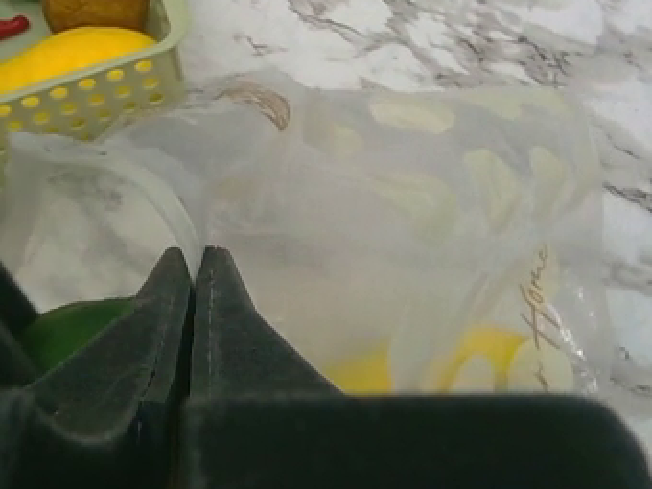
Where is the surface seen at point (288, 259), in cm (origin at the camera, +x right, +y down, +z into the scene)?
(-2.0, 0.8, 39.5)

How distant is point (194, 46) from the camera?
1.488ft

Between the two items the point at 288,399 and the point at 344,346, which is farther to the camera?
the point at 344,346

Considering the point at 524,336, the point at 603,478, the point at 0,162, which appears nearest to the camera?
the point at 603,478

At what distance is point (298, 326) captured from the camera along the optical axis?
0.381 meters

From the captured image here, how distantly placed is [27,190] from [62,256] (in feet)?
0.141

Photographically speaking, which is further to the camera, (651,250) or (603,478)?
(651,250)

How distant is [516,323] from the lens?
370mm

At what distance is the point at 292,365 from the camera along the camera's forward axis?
9.1cm

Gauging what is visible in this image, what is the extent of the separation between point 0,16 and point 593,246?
38.2 centimetres

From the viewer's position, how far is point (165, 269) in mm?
131

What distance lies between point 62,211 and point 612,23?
33.9 centimetres

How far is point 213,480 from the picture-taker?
3.2 centimetres

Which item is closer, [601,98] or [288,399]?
[288,399]

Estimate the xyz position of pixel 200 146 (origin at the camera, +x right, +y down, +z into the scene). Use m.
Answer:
(-0.071, -0.055, 0.419)

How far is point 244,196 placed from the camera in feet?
1.331

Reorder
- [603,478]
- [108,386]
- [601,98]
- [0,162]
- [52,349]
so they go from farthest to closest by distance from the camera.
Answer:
[601,98], [0,162], [52,349], [108,386], [603,478]

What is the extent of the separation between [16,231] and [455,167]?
0.793ft

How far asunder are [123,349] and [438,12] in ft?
1.343

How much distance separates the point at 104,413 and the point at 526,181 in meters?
0.363

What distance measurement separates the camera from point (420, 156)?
0.413 meters

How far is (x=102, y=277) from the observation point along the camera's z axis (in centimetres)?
39.4

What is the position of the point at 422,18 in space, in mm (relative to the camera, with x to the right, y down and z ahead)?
(59, -138, 459)
